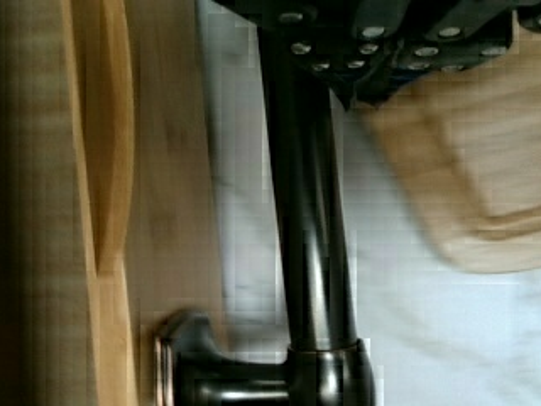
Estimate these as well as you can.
The depth at pixel column 245, row 137 is 22.4 cm.
The distance from the camera to pixel column 245, row 105 is 22.5 cm.
The actual distance between pixel column 482, row 129 and pixel column 245, row 105 is close to 9.5 cm.
The camera is separated from pixel column 538, row 90 by 20.4 cm.
From where the picture was taken, pixel column 506, row 230 is about 20.6 cm away.
Pixel column 247, row 296 has a depth from the camera of 22.5 cm.
Measured point to point, pixel column 245, row 137 and pixel column 235, row 27 are 4.8 cm apart.
From the viewpoint of this photo, pixel column 482, row 129 is 20.6 cm away.
